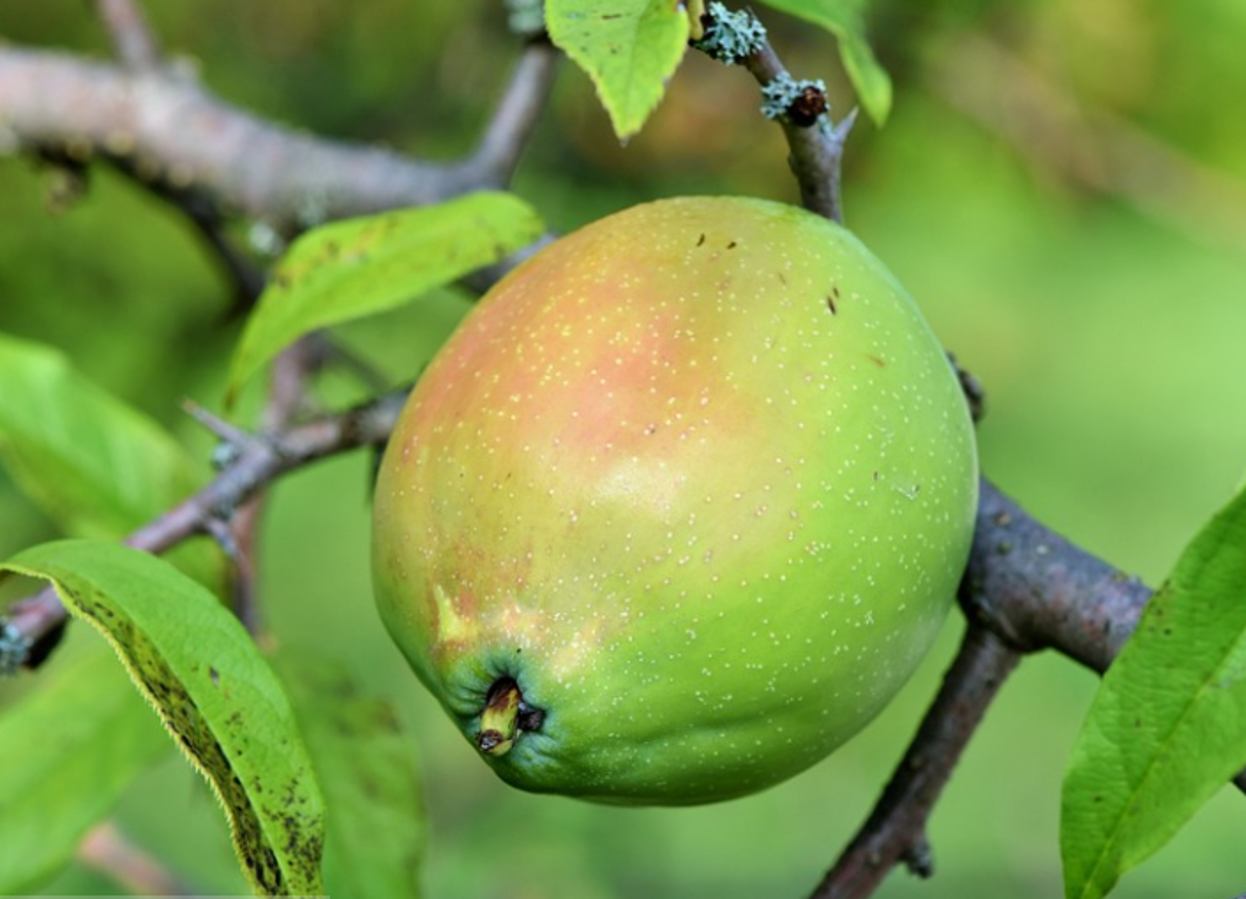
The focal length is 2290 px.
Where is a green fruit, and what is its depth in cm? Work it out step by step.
Pixel: (676, 506)
Endpoints: (475, 744), (878, 262)
Span in pixels = √((878 − 475)² + (744 − 262)²) = 628 px
Actual span ≈ 6.7 cm
Distance from the camera = focal length × actual span ÷ span in pixels = 2290 × 6.7 ÷ 628 = 24.4 cm
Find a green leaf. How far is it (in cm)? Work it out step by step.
Pixel: (378, 269)
Endpoints: (233, 357), (526, 205)
Span in pixels = √((526 − 233)² + (357 − 205)²) = 330 px
Actual span ≈ 4.3 cm
Distance from the camera = focal length × actual span ÷ span in pixels = 2290 × 4.3 ÷ 330 = 29.8 cm
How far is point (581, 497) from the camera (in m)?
0.241
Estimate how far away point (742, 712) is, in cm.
24.5
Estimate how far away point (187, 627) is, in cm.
25.2
